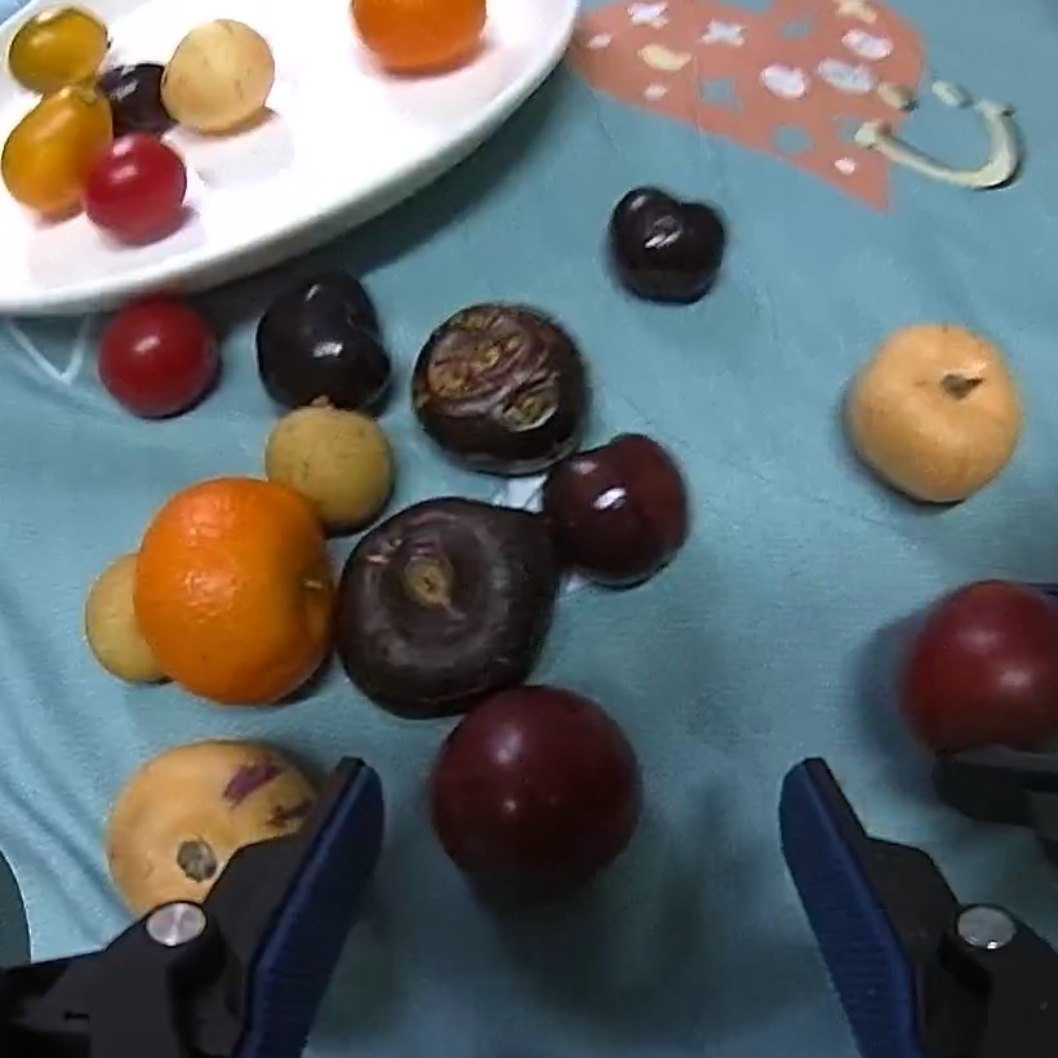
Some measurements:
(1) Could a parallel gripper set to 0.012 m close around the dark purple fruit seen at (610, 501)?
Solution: Nope
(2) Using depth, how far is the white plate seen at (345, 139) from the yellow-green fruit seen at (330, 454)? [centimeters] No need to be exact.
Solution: 12 cm
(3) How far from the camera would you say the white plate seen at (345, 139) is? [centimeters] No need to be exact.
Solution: 21 cm
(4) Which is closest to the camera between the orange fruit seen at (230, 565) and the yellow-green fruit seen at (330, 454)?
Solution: The orange fruit
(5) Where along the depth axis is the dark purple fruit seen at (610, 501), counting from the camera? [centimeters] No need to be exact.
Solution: 16 cm
